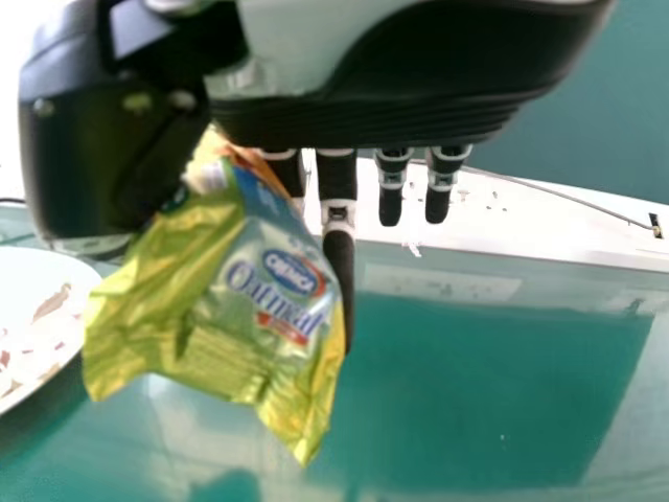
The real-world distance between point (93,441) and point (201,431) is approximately 2.1 inches.
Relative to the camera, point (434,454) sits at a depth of 6.9 inches.
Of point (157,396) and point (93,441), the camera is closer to point (93,441).
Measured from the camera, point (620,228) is 20.5 inches away.
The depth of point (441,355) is 10.0 inches.
